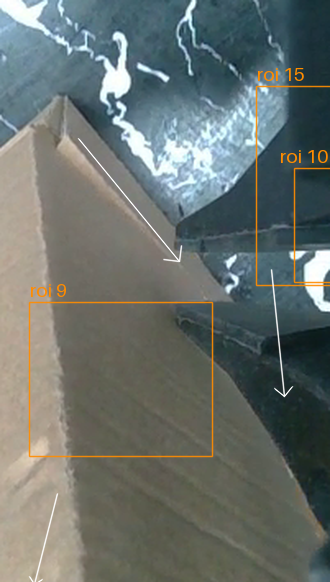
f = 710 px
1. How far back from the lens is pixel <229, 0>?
0.225 m
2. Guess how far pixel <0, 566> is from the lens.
0.077 m
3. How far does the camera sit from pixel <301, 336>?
0.097 m
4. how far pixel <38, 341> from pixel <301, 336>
0.036 m
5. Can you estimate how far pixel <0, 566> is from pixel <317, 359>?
0.041 m
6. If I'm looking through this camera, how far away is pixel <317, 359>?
0.082 m
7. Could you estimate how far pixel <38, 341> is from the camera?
0.102 m
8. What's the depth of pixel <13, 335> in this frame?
0.108 m
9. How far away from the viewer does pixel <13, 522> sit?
0.080 m
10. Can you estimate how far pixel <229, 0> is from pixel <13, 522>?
0.191 m
